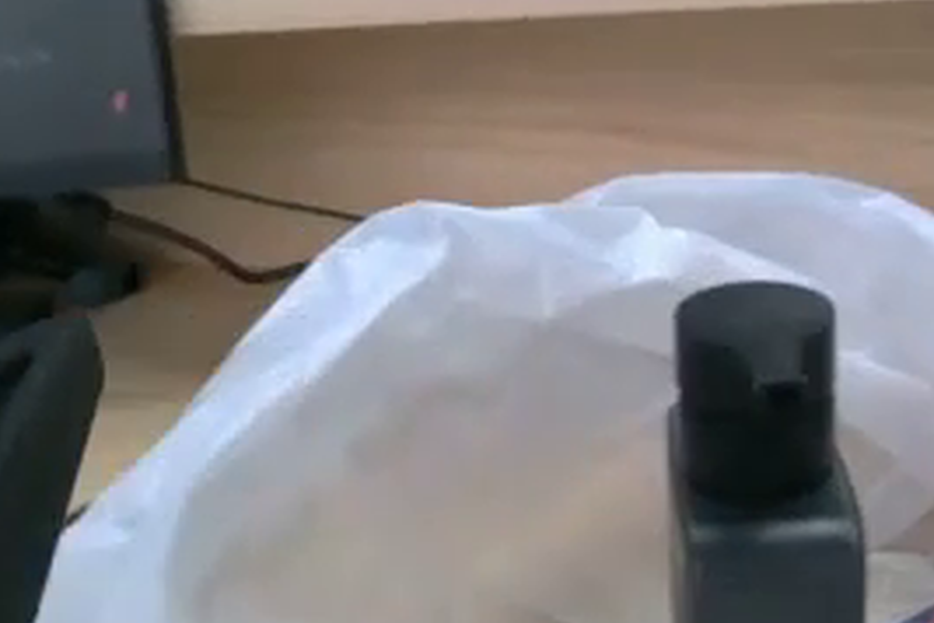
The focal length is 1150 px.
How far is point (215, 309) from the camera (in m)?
0.632
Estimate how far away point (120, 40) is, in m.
0.499
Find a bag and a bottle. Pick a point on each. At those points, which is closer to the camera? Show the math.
Bag: pixel (369, 600), depth ≈ 31.1 cm
Bottle: pixel (767, 617), depth ≈ 22.9 cm
Comparison: 22.9 < 31.1
Answer: bottle
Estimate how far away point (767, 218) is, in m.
0.340
